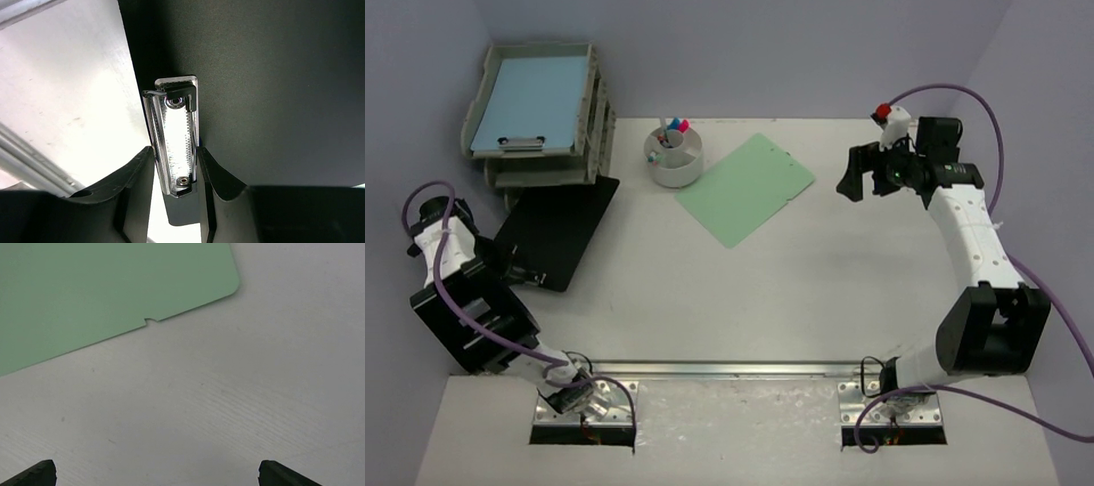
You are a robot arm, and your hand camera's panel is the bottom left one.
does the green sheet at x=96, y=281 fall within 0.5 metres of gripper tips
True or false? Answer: True.
